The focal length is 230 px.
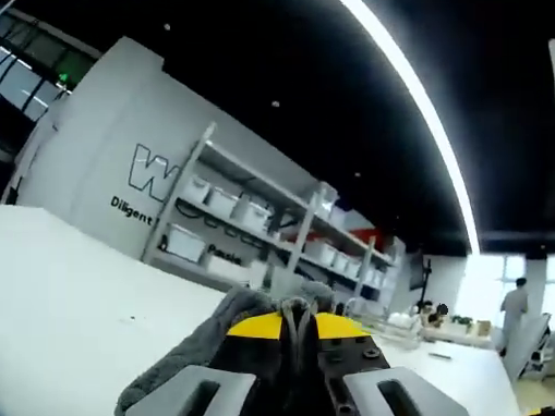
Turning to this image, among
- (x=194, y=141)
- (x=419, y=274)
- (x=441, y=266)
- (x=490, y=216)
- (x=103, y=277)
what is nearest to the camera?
(x=103, y=277)

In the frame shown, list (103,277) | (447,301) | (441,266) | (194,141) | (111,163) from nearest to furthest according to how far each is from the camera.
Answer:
(103,277) < (111,163) < (194,141) < (447,301) < (441,266)

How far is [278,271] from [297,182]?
170.9cm

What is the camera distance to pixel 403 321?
859 mm

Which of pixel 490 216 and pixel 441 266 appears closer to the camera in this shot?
pixel 490 216

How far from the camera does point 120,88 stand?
5.948 feet

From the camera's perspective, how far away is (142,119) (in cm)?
220.4

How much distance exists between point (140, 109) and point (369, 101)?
2.593 meters

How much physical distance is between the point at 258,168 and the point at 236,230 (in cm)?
91.3

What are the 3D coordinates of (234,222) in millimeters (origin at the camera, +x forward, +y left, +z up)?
(2288, 427, -146)

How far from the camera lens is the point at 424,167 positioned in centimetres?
274.2

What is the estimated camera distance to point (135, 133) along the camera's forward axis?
217.1 centimetres

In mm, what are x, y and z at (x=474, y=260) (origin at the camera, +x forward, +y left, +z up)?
(4088, -4897, -1322)

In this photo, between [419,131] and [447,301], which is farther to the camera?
[447,301]

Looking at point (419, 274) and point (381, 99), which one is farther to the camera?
point (381, 99)

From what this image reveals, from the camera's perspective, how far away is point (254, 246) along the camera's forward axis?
311.7cm

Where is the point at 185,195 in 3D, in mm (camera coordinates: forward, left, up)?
(2072, 871, 120)

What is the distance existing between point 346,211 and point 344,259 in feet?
4.371

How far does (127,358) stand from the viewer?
197mm

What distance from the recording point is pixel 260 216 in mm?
2454

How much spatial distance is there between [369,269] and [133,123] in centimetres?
392.0

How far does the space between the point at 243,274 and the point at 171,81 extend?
253.6 cm

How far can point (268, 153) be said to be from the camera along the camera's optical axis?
128.94 inches
